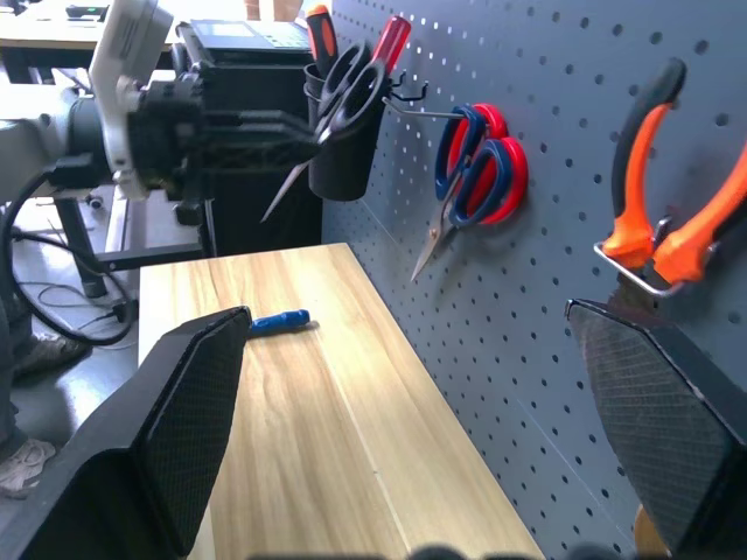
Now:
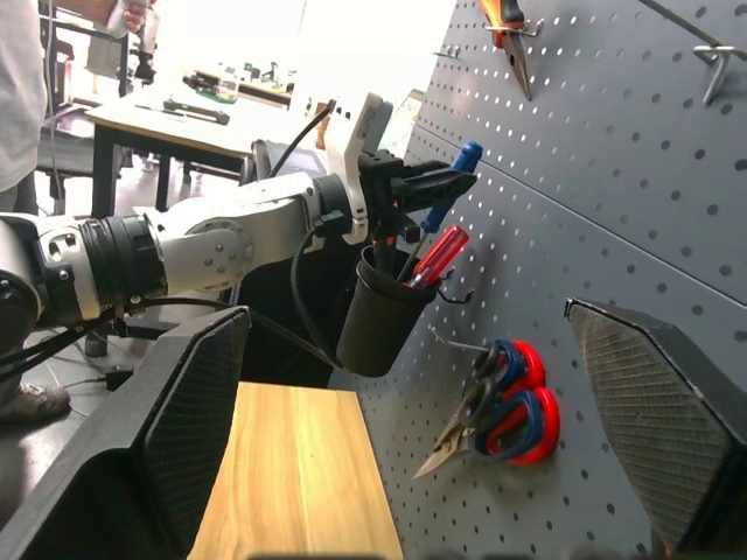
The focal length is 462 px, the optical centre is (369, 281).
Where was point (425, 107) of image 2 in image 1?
out of view
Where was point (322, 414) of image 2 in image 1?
[317, 266]
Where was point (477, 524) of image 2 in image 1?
[473, 295]
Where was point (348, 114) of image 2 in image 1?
out of view
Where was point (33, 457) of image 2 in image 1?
[73, 393]
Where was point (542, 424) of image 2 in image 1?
[510, 169]
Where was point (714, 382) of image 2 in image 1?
on the gripper
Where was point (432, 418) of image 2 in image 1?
[416, 225]
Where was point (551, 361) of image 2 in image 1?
[510, 109]
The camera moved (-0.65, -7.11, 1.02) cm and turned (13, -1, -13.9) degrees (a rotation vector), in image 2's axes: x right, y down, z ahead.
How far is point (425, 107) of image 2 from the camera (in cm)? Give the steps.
In image 1: out of view, so can't triangulate
Estimated depth ≈ 60.4 cm
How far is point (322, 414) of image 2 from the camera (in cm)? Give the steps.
In image 1: (317, 266)
Lens distortion: small
With the camera's turn undone = (317, 266) rotated by (-13, 1, 13.9) degrees = (317, 359)
Shift in y = 359 − 414 = -55 px
Pixels from centre = 359 − 281 = 78 px
Depth = (focal length × move down − pixels from centre × move ahead) / shift = (462 × (-7.11) − 78 × 1.02) / (-55) = (-3284.82 − 79.56) / (-55) = -3364.38 / (-55) = 61.2 cm
